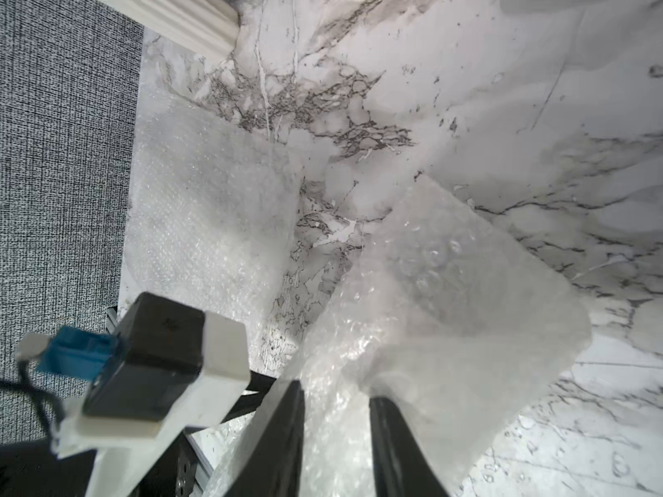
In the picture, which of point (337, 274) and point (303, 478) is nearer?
point (303, 478)

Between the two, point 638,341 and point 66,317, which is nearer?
point 638,341

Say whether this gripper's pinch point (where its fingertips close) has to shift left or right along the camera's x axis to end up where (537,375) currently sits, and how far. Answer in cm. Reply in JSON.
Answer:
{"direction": "right", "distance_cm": 10.3}

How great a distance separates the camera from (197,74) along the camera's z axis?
38.1 cm

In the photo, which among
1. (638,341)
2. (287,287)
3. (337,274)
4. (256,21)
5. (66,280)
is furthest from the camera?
(66,280)

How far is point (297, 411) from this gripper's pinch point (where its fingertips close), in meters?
0.017

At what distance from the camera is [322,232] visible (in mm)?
241

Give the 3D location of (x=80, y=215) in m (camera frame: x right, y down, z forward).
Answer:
(-0.477, -0.058, 0.535)

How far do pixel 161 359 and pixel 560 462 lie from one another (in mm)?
194

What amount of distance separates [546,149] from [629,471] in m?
0.147

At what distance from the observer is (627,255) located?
0.417 feet

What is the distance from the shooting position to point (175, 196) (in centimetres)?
41.3

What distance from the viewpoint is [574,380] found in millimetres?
139

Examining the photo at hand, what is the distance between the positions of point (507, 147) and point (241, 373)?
6.92 inches

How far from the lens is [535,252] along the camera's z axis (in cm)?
14.9

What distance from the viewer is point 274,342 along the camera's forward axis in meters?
0.279

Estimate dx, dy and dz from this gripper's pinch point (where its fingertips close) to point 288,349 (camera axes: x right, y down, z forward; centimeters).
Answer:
(-4.3, 4.1, 17.1)

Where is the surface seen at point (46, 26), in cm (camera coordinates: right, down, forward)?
(-44.4, -32.3, 43.3)

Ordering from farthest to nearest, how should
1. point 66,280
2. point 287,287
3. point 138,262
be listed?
point 66,280 → point 138,262 → point 287,287

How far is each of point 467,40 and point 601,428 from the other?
209mm

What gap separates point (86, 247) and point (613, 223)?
750mm

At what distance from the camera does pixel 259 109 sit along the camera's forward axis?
29.5 cm

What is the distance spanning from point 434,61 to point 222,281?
29.6 cm

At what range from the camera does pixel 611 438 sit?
132 millimetres

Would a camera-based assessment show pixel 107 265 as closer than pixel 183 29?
No

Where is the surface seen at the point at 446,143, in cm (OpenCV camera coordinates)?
(7.4, -6.4, 17.7)

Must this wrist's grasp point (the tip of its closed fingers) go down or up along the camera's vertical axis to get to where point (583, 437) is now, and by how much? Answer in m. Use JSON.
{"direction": "down", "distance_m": 0.039}
